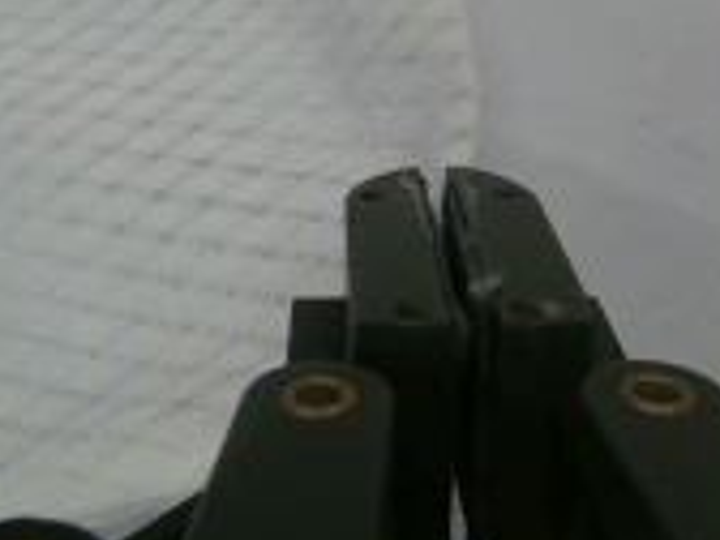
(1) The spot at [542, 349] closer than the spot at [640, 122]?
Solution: Yes.
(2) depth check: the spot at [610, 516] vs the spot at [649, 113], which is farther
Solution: The spot at [649, 113].
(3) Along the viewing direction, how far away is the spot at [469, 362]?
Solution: Around 8.0 cm.
